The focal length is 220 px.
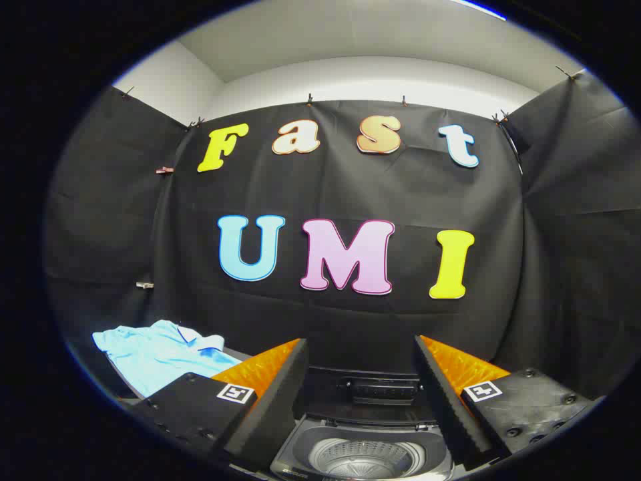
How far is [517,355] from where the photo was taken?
496 millimetres

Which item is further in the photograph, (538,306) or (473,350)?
(473,350)

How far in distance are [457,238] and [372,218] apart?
14.09 inches

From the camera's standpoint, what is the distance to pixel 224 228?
936mm

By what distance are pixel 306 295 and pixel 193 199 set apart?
79.8 centimetres

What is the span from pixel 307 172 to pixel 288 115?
44.9cm

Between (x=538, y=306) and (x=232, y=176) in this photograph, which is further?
(x=232, y=176)

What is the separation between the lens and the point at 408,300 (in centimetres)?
75.3

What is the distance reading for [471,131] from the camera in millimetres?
789

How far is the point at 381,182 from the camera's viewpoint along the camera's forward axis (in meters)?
0.837

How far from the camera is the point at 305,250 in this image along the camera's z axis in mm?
864

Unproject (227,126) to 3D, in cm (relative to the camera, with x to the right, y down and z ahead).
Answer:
(-58.3, -75.3, 103.0)

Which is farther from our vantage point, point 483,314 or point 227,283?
point 227,283

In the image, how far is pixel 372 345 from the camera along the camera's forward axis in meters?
0.758

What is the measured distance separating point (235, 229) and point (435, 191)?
87.2cm

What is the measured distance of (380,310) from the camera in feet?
2.528

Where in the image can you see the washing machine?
(364, 454)

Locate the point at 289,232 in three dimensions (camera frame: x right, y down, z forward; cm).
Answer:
(-12.7, -3.6, 88.4)
